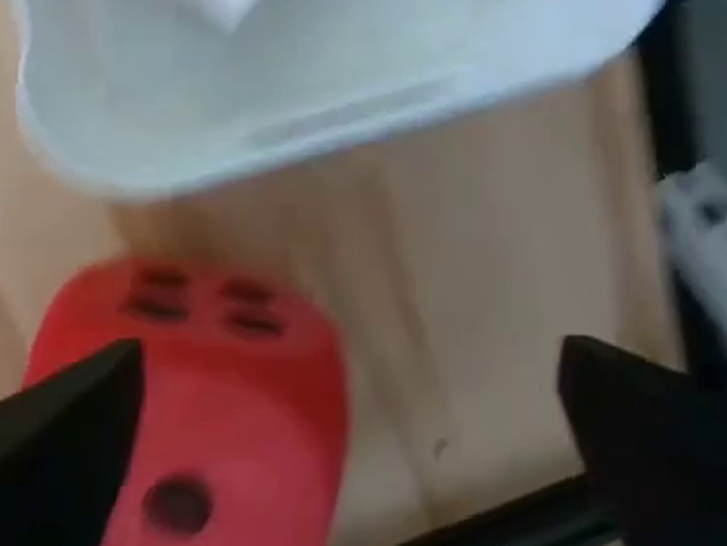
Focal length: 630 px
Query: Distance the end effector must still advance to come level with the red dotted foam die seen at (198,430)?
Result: 2.3 cm
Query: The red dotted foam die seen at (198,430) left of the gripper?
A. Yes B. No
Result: A
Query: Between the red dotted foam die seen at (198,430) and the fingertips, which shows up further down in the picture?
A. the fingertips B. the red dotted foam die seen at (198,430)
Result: B
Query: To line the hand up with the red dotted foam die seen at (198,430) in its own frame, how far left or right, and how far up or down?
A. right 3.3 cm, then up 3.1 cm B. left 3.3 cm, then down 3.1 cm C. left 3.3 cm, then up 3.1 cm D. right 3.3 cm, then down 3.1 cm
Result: B
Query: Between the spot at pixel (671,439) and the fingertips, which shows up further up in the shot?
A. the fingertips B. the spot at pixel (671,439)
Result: A
